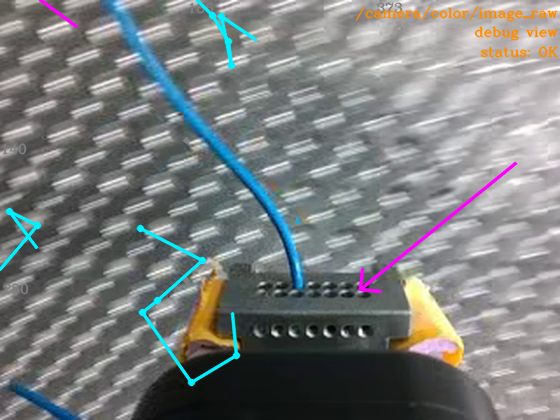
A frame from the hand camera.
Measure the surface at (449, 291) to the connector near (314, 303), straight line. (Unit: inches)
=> About 5.3 inches
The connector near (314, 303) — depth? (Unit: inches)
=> About 4.5 inches
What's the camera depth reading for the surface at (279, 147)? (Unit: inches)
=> About 8.6 inches
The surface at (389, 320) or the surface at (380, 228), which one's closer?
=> The surface at (389, 320)
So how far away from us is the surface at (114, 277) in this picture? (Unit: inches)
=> About 9.8 inches
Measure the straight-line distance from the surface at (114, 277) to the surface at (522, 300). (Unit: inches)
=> About 7.3 inches
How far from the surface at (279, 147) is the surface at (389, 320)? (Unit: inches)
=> About 4.7 inches
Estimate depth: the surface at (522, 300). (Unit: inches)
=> About 8.9 inches
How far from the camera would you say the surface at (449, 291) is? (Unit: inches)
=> About 9.1 inches
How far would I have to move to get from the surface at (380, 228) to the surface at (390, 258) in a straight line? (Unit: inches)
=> About 0.6 inches
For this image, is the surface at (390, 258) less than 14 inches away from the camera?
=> Yep
